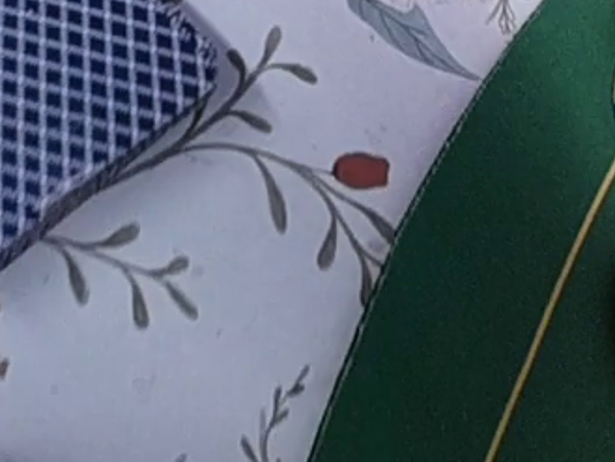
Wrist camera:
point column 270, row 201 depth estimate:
0.115 m
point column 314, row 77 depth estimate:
0.120 m
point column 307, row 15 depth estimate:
0.121 m
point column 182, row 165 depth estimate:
0.113 m
